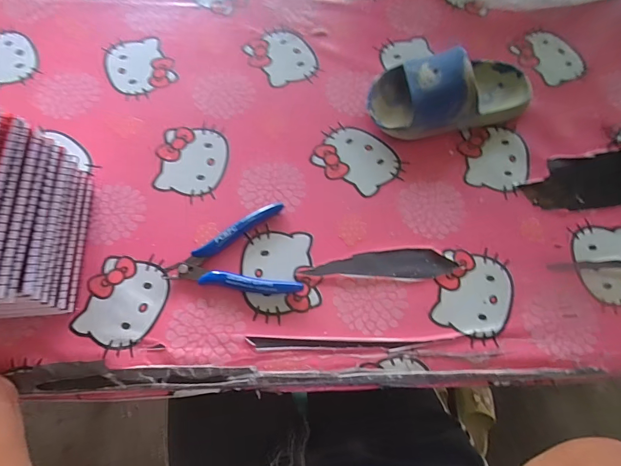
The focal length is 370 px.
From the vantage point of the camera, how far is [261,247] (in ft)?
1.157

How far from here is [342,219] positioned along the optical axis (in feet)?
1.199

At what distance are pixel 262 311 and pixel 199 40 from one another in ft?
1.080

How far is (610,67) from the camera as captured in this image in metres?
0.434

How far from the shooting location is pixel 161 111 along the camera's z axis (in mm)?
403

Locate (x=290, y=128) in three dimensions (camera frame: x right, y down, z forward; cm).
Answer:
(-2.2, -11.4, 40.0)

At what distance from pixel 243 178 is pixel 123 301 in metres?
0.161

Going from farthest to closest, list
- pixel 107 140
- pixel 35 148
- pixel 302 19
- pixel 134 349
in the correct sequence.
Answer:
pixel 302 19 → pixel 107 140 → pixel 134 349 → pixel 35 148

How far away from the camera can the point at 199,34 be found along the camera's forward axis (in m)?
0.439

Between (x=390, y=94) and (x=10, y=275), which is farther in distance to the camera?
(x=390, y=94)

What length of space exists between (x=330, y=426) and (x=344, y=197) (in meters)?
0.309

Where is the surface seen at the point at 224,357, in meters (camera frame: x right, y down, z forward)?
(-0.074, 0.107, 0.317)

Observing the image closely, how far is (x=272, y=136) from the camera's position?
1.296ft

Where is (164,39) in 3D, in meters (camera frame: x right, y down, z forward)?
(-0.173, -0.229, 0.436)

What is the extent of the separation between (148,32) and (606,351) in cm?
58.4

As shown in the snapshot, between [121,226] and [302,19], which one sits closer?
[121,226]

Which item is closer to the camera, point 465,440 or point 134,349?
point 134,349

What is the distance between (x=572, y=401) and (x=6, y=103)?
1.485 m

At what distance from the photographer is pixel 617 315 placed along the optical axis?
336 millimetres

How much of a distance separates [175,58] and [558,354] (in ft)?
1.624

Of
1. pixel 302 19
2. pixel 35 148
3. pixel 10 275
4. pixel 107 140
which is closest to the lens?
pixel 10 275

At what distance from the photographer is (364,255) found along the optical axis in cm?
35.3

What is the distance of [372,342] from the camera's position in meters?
0.324
